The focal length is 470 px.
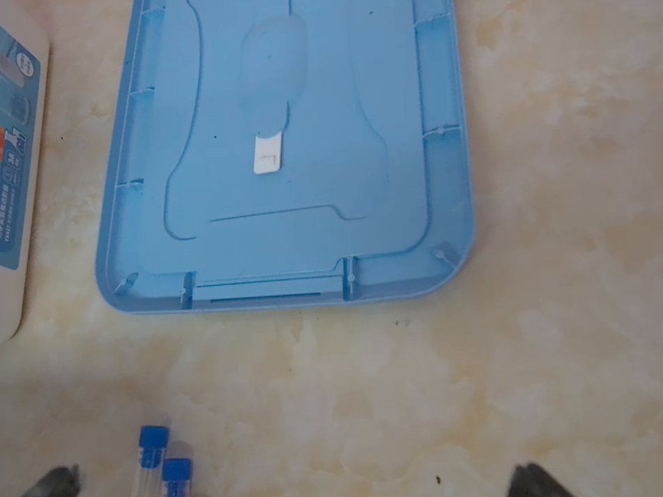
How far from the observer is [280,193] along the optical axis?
11.61 inches

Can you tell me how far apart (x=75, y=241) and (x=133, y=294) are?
0.08 m

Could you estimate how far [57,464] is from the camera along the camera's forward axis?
0.961 ft

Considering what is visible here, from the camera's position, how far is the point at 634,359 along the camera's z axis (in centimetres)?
22.7

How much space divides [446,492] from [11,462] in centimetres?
27.9

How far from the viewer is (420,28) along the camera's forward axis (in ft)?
0.98

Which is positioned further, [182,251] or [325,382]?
[182,251]

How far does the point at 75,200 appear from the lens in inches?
13.81

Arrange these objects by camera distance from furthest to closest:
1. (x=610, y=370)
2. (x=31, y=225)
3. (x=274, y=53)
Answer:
(x=31, y=225)
(x=274, y=53)
(x=610, y=370)

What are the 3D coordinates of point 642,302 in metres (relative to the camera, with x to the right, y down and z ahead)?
(0.143, 0.023, 0.232)

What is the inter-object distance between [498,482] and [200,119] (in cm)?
27.4

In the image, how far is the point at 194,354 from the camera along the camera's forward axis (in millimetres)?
287

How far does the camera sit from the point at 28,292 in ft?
1.11

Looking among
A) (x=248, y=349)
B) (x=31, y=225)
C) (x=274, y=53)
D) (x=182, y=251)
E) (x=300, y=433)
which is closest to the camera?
(x=300, y=433)

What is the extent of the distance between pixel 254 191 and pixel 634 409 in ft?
0.73

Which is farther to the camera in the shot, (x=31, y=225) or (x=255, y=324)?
(x=31, y=225)

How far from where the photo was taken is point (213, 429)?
27.2 cm

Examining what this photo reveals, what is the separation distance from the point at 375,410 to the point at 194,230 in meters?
0.16

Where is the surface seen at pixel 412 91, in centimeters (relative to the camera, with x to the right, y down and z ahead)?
(4.8, -9.0, 28.6)

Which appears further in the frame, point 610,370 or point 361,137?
point 361,137

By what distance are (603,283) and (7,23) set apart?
17.80 inches

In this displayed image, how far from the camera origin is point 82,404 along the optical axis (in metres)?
0.30

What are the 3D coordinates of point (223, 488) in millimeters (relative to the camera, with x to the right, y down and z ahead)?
(-61, 124, 261)
